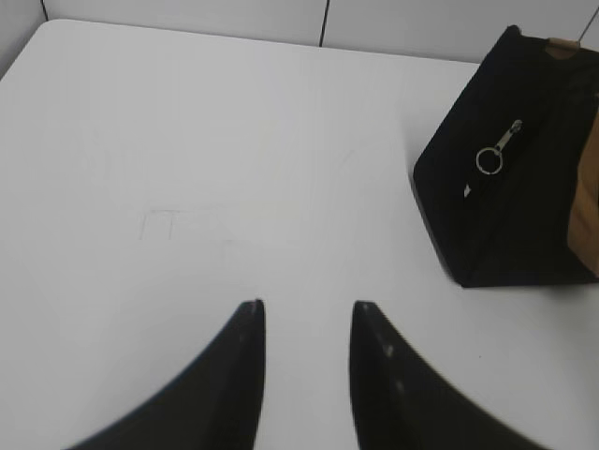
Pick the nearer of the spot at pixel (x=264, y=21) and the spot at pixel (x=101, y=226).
spot at pixel (x=101, y=226)
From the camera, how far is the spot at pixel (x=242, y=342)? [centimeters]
9.3
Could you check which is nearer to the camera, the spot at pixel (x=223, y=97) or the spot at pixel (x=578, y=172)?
spot at pixel (x=578, y=172)
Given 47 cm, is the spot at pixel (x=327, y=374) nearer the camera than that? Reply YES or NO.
YES.
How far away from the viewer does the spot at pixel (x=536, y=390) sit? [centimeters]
35.2
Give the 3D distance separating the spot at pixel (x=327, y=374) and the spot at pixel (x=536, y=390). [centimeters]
16.0
